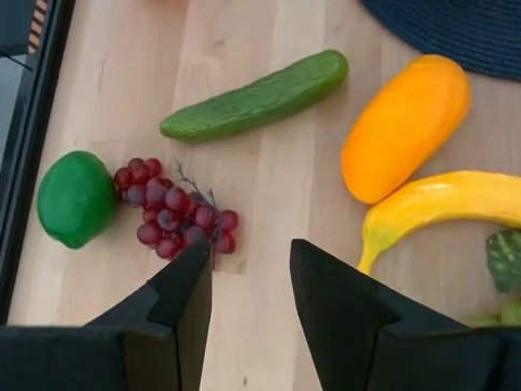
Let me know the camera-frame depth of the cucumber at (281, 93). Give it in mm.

278 mm.

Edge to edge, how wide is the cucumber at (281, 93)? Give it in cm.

3.4 cm.

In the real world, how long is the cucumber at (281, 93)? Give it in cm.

15.5 cm.

